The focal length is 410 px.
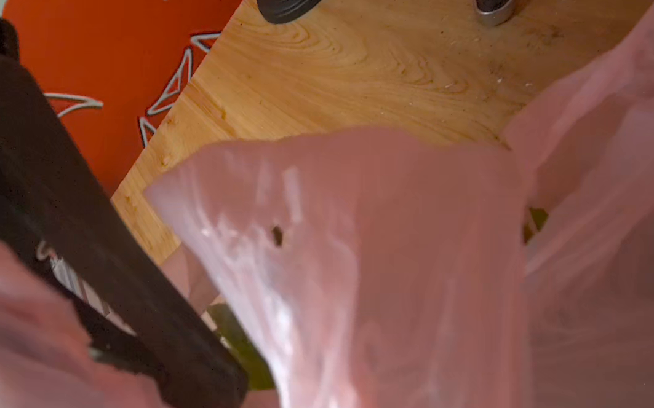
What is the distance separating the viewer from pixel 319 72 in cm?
44.6

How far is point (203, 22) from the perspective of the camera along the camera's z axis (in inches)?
23.71

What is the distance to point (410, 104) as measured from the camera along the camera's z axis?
1.244 ft

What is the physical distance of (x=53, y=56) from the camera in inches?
18.92

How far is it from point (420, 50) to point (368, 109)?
0.191 ft

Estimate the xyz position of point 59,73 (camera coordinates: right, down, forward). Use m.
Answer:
(-0.354, -0.167, 0.494)

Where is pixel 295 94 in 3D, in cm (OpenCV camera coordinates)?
(-3.8, -10.7, 45.3)

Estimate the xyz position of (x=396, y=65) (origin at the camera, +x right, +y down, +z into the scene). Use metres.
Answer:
(0.054, -0.111, 0.402)

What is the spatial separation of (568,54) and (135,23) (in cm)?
47.8

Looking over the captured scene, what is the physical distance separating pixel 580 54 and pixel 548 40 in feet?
0.077

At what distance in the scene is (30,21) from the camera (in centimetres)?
44.7

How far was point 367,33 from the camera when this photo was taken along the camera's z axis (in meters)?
0.432

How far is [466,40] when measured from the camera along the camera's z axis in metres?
0.378

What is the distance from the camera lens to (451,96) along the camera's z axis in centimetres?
36.5

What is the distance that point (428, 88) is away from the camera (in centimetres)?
37.8
